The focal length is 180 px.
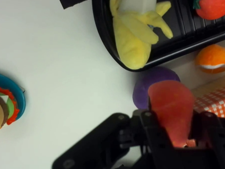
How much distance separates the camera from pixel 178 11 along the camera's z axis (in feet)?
0.93

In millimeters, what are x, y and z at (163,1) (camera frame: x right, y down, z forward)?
(79, -129, 278)

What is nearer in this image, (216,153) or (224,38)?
(216,153)

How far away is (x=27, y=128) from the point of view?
368 mm

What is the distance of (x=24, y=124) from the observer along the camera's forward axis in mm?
365

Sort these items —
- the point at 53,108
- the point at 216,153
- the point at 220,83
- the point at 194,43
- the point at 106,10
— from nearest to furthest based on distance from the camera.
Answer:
the point at 216,153
the point at 106,10
the point at 194,43
the point at 220,83
the point at 53,108

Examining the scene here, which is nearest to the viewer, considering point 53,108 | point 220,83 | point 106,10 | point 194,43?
point 106,10

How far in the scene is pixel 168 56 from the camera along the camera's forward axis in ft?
0.95

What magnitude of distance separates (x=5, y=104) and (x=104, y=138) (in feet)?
0.88

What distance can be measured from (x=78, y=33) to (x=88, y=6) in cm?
4.6

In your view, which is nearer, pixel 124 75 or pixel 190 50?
pixel 190 50

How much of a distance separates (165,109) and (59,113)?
268mm

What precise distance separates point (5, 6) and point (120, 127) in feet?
0.92

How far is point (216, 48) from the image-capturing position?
269 millimetres

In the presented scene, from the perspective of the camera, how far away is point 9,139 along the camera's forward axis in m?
0.38

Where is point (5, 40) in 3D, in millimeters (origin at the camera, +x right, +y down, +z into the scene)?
(-170, -71, 307)

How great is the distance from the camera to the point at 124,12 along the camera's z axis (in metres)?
0.25

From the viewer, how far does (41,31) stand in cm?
30.1

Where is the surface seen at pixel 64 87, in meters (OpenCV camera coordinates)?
(-0.085, 0.006, 0.337)

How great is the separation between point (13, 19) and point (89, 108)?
0.19 m

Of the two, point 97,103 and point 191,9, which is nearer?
point 191,9

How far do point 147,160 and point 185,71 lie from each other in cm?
27.4

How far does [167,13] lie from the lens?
285 mm
